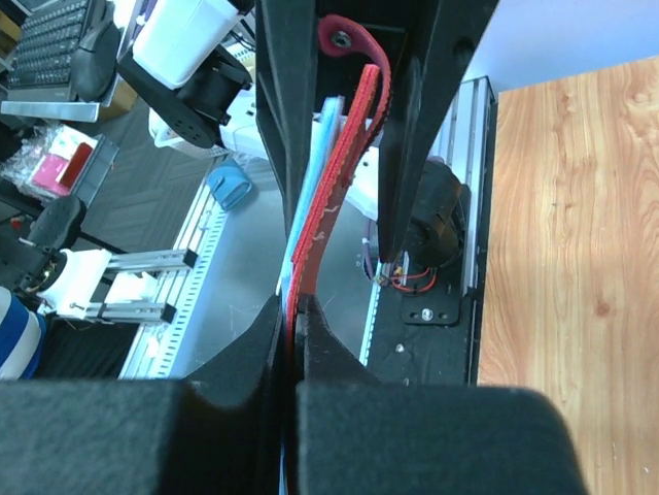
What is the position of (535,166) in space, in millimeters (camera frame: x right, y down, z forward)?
(260, -102, 566)

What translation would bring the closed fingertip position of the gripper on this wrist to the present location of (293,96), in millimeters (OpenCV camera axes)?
(-1, -70, 2)

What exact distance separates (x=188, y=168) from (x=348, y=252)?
7.703 feet

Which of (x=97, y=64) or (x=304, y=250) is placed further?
(x=97, y=64)

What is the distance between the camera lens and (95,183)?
3.37 meters

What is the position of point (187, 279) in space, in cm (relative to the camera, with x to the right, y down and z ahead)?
(-25.8, 5.9, 79.6)

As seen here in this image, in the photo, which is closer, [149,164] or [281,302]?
[281,302]

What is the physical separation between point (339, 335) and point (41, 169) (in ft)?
11.30

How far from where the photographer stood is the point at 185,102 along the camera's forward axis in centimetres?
44.6

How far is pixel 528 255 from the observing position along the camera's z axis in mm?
511

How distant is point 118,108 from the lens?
3.80 meters

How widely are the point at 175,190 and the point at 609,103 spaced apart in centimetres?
250.3

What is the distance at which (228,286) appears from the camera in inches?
29.14

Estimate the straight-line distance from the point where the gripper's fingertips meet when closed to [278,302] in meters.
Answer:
0.02

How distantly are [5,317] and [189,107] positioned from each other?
2.354 feet

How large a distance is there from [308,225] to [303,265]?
0.01m

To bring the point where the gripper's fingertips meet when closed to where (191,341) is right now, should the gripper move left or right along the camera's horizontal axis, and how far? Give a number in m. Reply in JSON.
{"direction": "left", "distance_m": 0.214}

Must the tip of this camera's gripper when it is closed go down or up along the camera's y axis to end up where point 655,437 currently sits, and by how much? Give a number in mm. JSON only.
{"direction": "down", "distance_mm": 139}

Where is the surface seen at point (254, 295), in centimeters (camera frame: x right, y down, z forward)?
(-11.8, 7.5, 69.6)

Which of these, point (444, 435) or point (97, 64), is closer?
point (444, 435)

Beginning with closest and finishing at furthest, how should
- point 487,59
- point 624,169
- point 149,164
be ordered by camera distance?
1. point 624,169
2. point 487,59
3. point 149,164

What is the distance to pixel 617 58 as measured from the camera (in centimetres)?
60.5

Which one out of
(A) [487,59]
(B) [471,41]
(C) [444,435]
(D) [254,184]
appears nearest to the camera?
(C) [444,435]

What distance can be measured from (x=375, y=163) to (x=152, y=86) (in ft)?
0.77

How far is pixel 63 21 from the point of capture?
23.08 inches

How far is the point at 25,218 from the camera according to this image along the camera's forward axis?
3338 mm

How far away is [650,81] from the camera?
0.55 m
